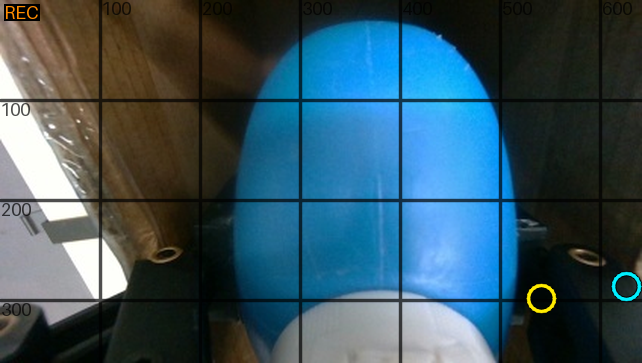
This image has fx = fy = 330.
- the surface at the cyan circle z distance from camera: 0.062 meters
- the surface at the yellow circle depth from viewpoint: 0.071 meters
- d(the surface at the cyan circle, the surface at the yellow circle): 0.015 meters
